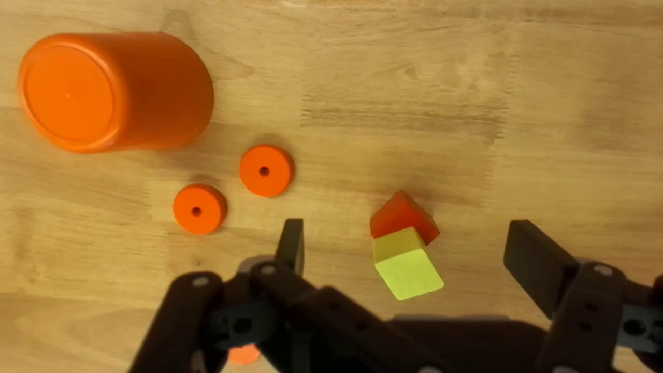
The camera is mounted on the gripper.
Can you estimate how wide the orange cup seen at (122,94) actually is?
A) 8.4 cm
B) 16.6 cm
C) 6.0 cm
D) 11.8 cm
C)

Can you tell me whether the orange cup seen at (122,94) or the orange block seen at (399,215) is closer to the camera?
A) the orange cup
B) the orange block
A)

